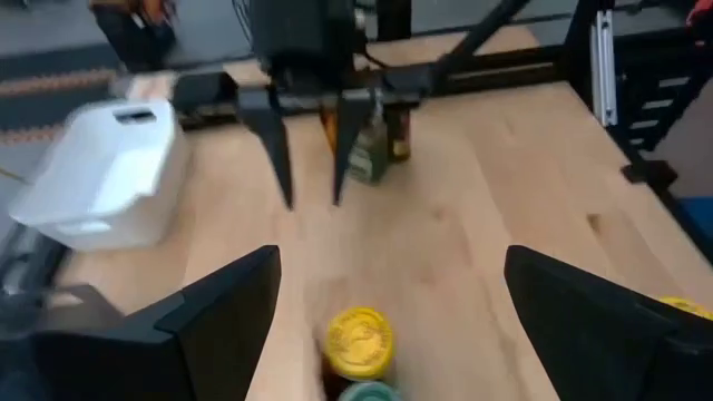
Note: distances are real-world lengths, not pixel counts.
- How far is point (136, 38) from point (213, 159)? Answer in a sentence.
- It comes to 2.088 m.
- How much further from the lens than point (213, 159) is point (199, 26)? Tell me briefly.
- Just about 2.013 m.
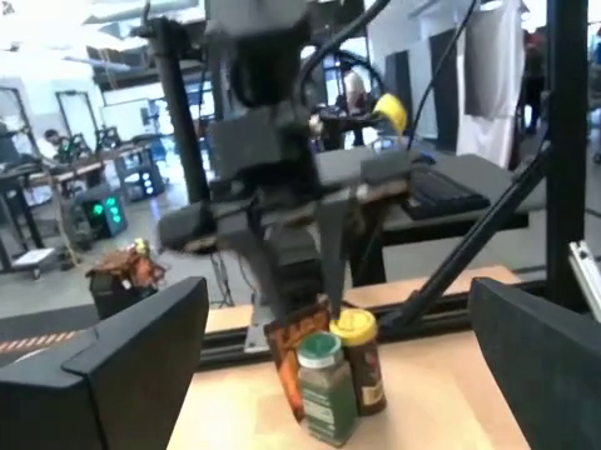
- How far is point (468, 84) from point (159, 345)? Answer in a sentence.
- It comes to 4.617 m.
- How much further from the lens than point (159, 345) is point (497, 131)? Tell me briefly.
- Just about 3.690 m.
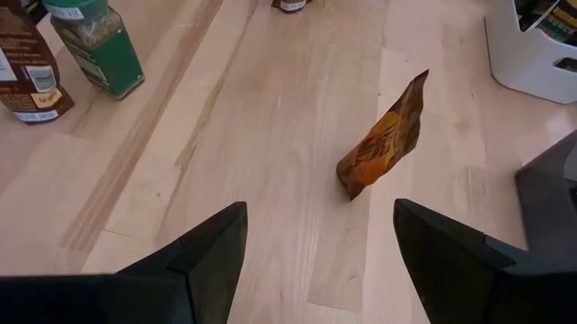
- How far is point (168, 181) from point (553, 45)? Answer in a sentence.
- It comes to 0.464 m.
- How much further from the lens than point (168, 181) is point (156, 67)? Tell me briefly.
- Just about 0.059 m.
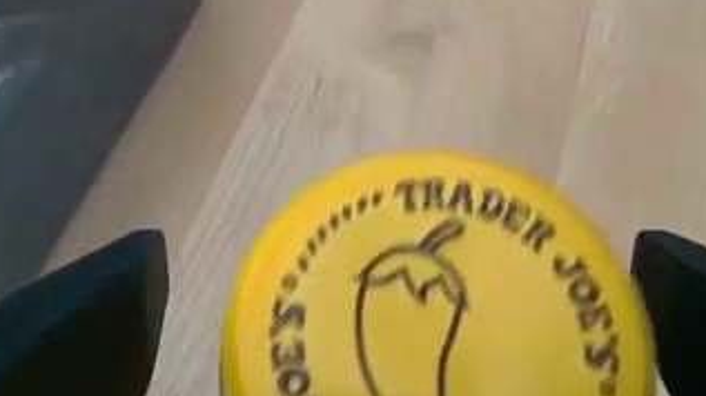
- How far is point (301, 14) from point (511, 276)? Answer in a sentence.
- It comes to 0.174 m.
- How much further from the lens than point (165, 1) is point (301, 14)? Tell me briefly.
- Just about 0.033 m.
